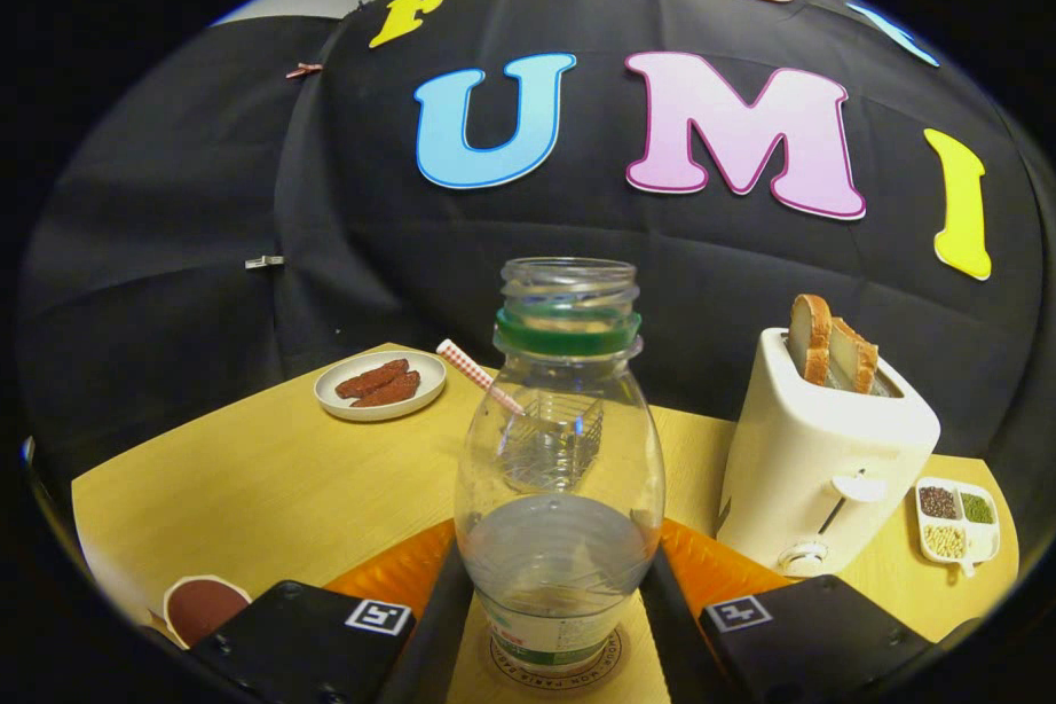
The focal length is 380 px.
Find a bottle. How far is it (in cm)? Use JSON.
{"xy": [561, 470], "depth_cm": 8.4}
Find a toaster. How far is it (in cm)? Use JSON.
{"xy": [830, 451], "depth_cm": 16.1}
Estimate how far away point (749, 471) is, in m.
0.230
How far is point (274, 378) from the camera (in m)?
0.894
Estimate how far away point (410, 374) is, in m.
0.536
